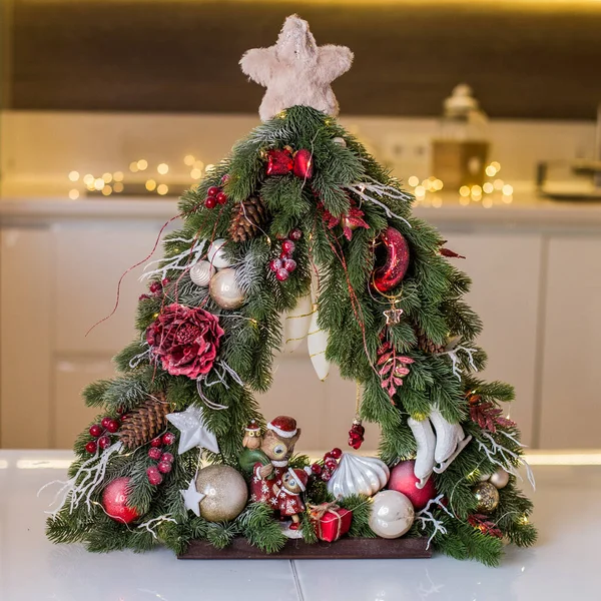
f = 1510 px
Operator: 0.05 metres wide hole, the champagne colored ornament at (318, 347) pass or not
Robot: Yes.
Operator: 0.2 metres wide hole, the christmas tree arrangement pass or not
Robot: No.
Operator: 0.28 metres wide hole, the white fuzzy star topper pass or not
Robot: Yes.
